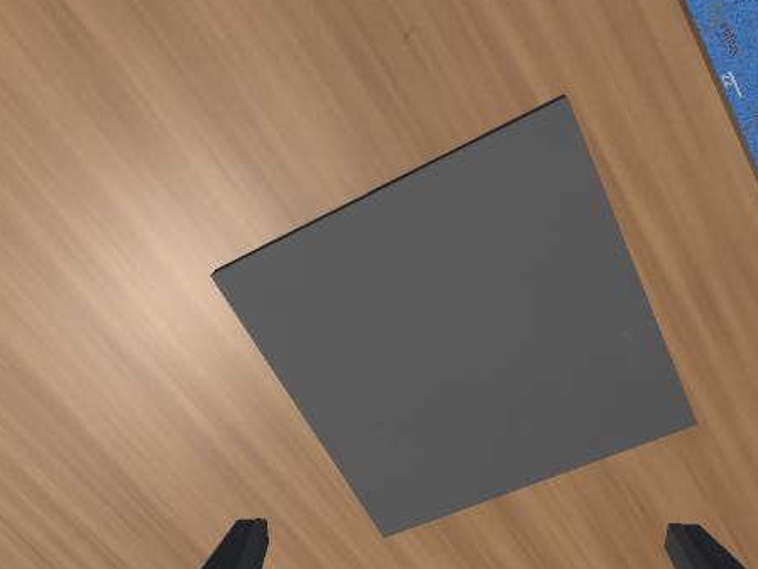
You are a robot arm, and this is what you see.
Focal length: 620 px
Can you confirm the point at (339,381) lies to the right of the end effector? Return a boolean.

False

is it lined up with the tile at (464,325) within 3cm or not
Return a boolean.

True

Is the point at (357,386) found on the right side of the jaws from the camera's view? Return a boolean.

False

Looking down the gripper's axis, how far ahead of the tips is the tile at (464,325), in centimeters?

Approximately 5.3cm.

